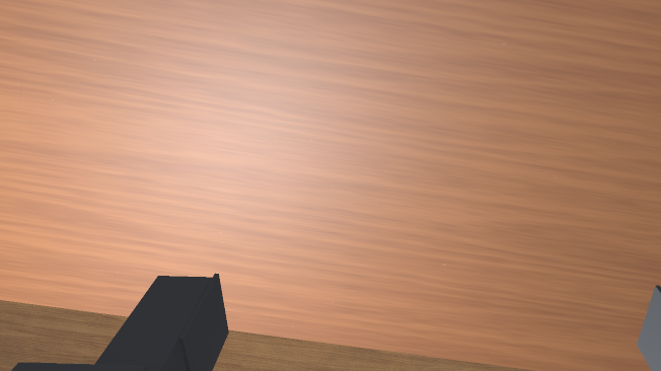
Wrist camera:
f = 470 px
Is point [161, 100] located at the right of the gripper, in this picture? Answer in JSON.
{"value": false}
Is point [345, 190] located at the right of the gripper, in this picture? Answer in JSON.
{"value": false}
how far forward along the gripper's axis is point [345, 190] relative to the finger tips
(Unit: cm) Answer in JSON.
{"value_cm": 33.0}
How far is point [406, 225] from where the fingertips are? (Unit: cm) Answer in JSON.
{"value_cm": 38.2}
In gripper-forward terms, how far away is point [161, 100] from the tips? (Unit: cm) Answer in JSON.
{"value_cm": 32.7}
